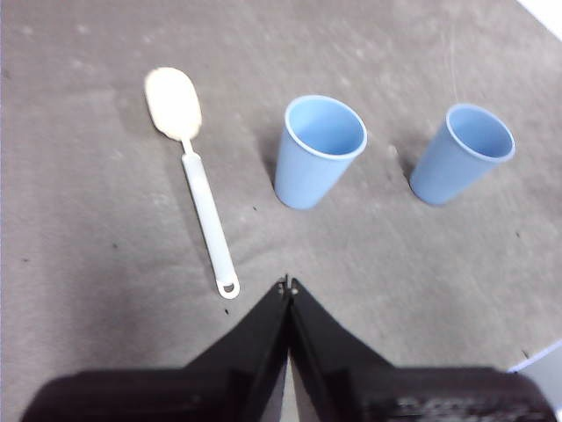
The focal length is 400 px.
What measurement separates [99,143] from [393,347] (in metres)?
0.375

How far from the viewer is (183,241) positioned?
0.397 m

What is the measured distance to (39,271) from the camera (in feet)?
1.141

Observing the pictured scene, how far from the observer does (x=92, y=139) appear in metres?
0.437

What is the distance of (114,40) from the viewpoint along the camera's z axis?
1.742ft

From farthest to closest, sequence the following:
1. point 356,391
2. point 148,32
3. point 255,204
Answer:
point 148,32
point 255,204
point 356,391

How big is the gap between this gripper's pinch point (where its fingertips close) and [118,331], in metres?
0.260

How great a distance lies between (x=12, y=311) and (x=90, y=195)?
125 mm

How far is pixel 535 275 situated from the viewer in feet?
1.612

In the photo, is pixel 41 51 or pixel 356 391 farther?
pixel 41 51

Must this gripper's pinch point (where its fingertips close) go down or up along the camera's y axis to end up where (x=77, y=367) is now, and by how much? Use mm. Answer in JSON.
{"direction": "down", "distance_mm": 96}

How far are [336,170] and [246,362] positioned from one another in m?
0.321

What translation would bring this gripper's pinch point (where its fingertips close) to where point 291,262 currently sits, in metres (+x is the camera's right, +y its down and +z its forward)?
(0.004, 0.026, 0.284)

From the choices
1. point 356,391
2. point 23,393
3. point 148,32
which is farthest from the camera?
point 148,32

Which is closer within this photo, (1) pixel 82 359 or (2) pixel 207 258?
(1) pixel 82 359

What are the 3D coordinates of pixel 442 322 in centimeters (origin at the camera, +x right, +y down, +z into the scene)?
(16.3, 11.7, 42.3)

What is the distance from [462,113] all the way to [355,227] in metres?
0.177

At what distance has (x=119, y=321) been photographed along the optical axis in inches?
13.46

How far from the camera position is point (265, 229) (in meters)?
0.430

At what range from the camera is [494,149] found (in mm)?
449

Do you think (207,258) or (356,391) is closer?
(356,391)

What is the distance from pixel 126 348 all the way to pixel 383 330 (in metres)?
0.239

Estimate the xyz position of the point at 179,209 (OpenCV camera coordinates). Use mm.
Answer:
(-113, -2, 416)

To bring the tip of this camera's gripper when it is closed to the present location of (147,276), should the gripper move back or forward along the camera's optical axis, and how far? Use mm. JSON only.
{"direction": "forward", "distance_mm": 236}

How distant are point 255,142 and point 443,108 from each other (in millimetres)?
328

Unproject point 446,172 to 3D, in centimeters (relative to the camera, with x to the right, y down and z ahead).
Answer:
(18.2, -4.5, 46.0)

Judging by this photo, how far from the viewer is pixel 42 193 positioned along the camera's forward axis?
38.8 centimetres
